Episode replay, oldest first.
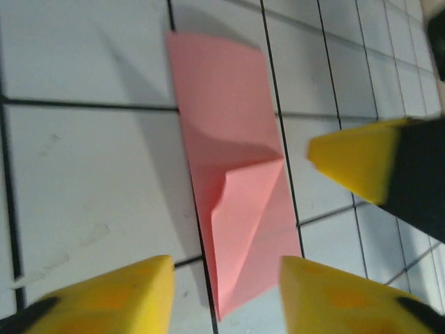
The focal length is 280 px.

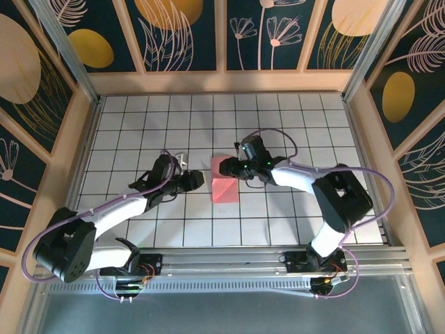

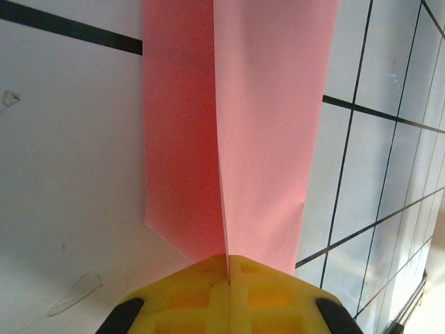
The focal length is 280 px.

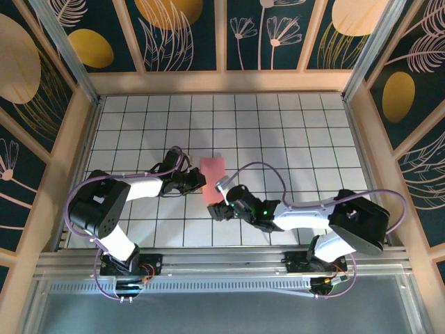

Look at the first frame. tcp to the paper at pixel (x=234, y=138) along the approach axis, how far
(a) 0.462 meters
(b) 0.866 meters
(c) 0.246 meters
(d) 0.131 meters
d

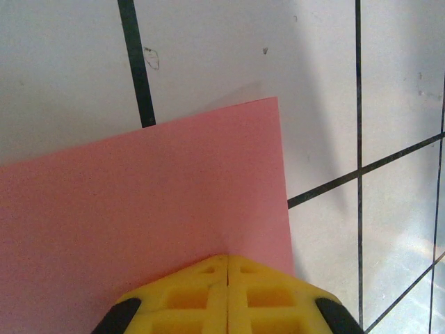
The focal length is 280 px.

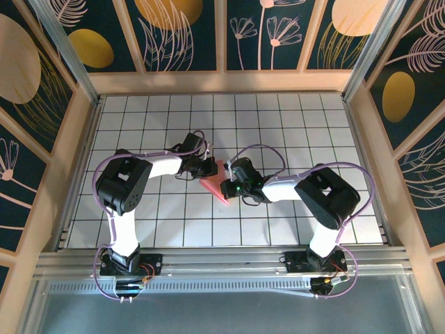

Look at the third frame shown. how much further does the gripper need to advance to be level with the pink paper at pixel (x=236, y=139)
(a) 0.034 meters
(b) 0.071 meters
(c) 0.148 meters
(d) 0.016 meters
a

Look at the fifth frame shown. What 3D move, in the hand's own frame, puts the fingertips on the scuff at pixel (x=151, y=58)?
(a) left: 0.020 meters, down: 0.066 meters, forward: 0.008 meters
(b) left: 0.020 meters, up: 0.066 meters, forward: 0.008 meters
b

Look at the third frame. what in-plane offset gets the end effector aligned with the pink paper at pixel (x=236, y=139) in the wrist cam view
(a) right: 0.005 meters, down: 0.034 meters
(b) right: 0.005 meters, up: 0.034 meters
b

